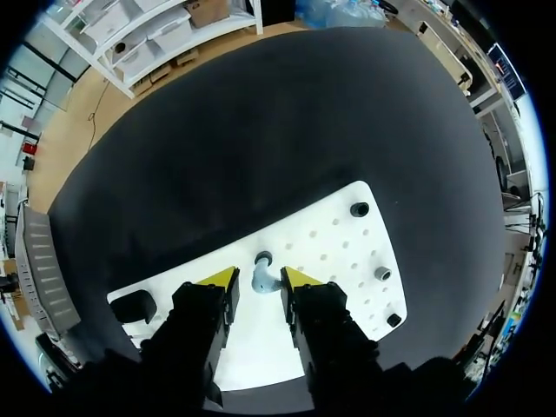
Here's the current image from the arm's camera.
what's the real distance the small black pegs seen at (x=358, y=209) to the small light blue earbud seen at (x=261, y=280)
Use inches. 3.3 in
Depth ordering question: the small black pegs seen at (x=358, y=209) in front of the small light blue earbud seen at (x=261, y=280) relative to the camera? no
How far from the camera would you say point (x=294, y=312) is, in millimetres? 74 mm
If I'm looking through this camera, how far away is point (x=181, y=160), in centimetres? 14.7 cm
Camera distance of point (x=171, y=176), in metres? 0.146 m
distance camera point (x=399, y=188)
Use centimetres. 13.7 cm
